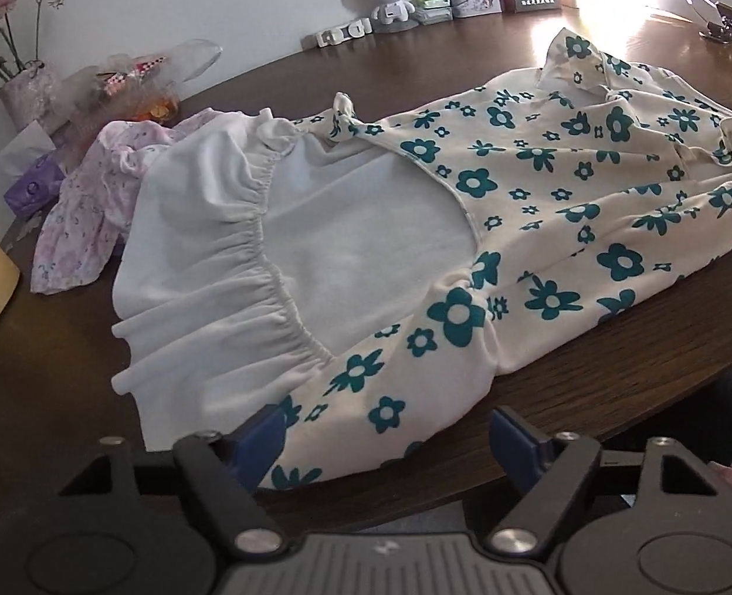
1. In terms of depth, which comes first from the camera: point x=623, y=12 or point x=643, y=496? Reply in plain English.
Out of point x=623, y=12 and point x=643, y=496, closest to the camera is point x=643, y=496.
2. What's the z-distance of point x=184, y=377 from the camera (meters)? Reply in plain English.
From where the picture was taken, point x=184, y=377 is about 0.237 metres away.
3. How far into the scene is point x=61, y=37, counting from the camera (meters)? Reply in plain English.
The distance between the camera and point x=61, y=37 comes out to 0.570 metres.
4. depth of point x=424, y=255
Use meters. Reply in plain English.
Point x=424, y=255 appears at a camera distance of 0.261 metres.
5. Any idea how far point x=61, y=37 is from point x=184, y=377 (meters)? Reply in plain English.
The estimated distance from point x=184, y=377 to point x=61, y=37 is 0.803 metres.
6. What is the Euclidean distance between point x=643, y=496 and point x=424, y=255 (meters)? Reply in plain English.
The distance of point x=643, y=496 from point x=424, y=255 is about 0.210 metres.
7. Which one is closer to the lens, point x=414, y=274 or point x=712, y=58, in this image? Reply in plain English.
Checking point x=414, y=274 against point x=712, y=58, the one with less depth is point x=414, y=274.
